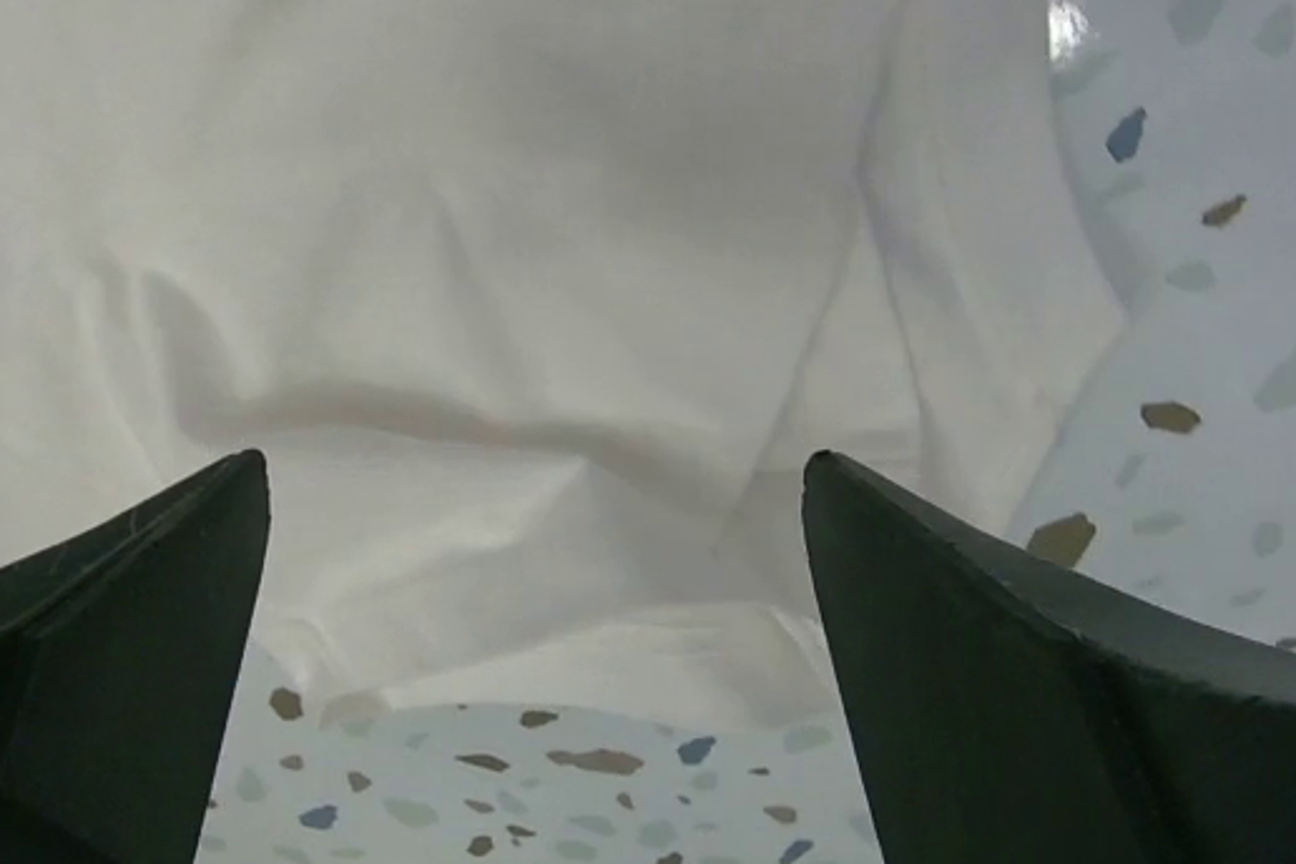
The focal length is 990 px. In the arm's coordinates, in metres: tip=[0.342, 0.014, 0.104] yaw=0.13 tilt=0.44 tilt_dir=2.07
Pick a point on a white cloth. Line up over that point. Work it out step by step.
White cloth: at (380, 116)
Where the gripper would land: (605, 254)
Gap right in the image ≈ -0.051 m
Gap up in the image ≈ 0.031 m
Image right, in the arm's axes = (cos(yaw), sin(yaw)) = (cos(0.13), sin(0.13)) = (0.992, 0.130)
Image up, in the arm's axes = (-sin(yaw), cos(yaw)) = (-0.130, 0.992)
Move = gap right × image right + gap up × image up = -0.051 × (0.992, 0.130) + 0.031 × (-0.130, 0.992) = (-0.055, 0.024) m
Goal = tip + move = (0.342, 0.014) + (-0.055, 0.024) = (0.287, 0.038) m
Length of the move = √((-0.055)² + 0.024²) = 0.060 m
Lined up before moving (within 0.02 m)? 0.060 ≥ 0.02, so no
